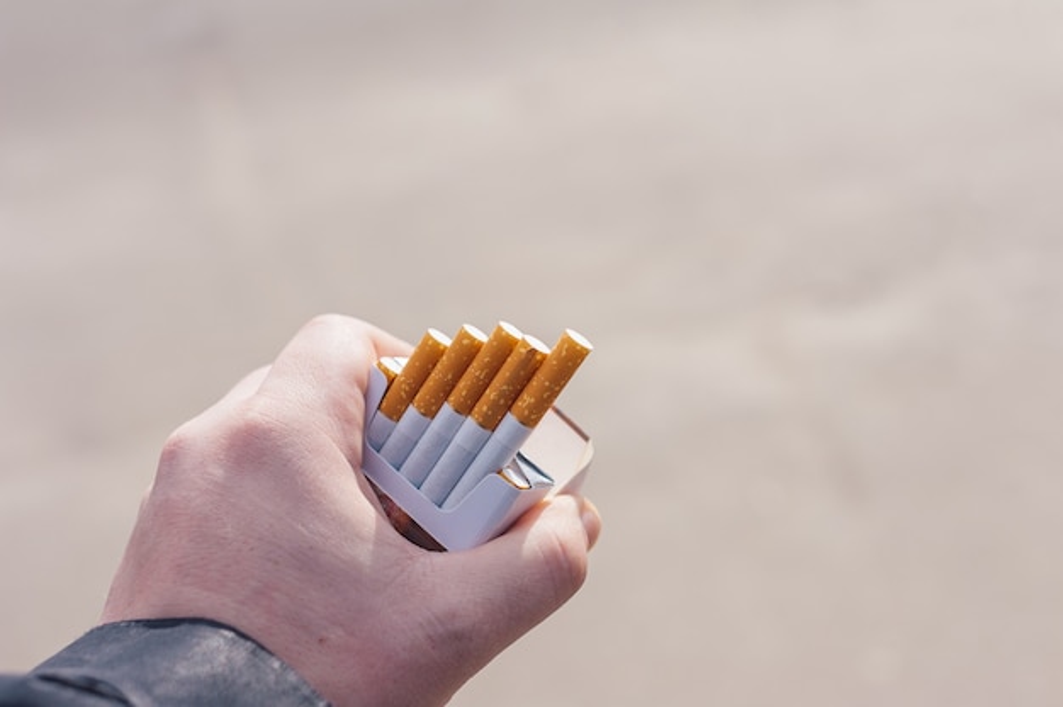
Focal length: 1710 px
<question>Before I pick it up, is the cigarette pack near (491, 495) wider than 1 inch? Write 1 for yes and 0 for no.</question>
<answer>1</answer>
<question>Could you tell me the width of the orange cigarette filter near (510, 381)? Report lengths in inches. Answer in a sentence.</question>
<answer>A gripper closing on the orange cigarette filter near (510, 381) needs an opening of about 0.3 inches.</answer>
<question>how long the orange cigarette filter near (510, 381) in real life
Report lengths in inches. Answer in a sentence.</question>
<answer>Along its longest axis, the orange cigarette filter near (510, 381) measures 1.1 inches.</answer>
